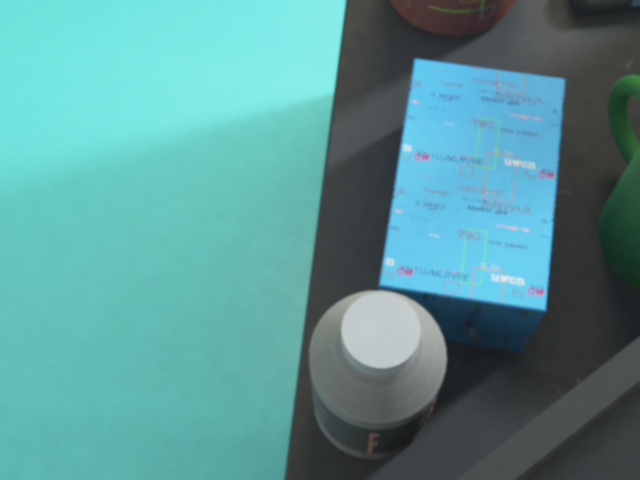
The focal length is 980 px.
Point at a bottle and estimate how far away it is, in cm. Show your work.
Position in the image: (375, 372)
Edge pixels: (309, 352), (436, 395)
Size in the image = sqrt((436 - 309)^2 + (395 - 352)^2) = 134 px
Physical size ≈ 5.5 cm
Depth = focal length * physical size / size in the image = 980 * 5.5 / 134 = 40.2 cm
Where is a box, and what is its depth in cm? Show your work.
Position in the image: (476, 201)
Edge pixels: (455, 341), (494, 70)
Size in the image = sqrt((494 - 455)^2 + (341 - 70)^2) = 274 px
Physical size ≈ 13.4 cm
Depth = focal length * physical size / size in the image = 980 * 13.4 / 274 = 47.9 cm
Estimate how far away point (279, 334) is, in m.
1.223
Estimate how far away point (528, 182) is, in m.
0.451
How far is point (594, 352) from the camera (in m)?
0.487
